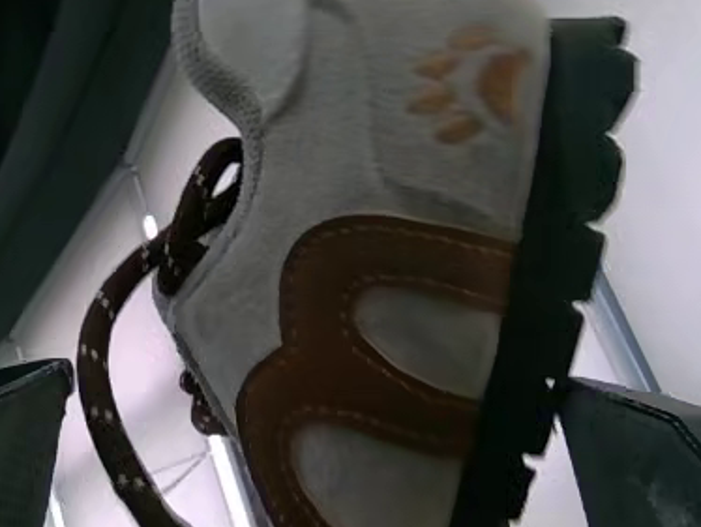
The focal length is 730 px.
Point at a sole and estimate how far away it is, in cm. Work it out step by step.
Position in the image: (593, 72)
Endpoints: (503, 325), (578, 341)
Size in pixels = √((578 - 503)² + (341 - 325)²) = 77 px
Physical size ≈ 1.1 cm
Depth = focal length × physical size / size in pixels = 730 × 1.1 / 77 = 10.4 cm
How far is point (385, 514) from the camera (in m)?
0.104
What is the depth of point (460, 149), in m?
0.098
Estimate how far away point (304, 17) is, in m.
0.099
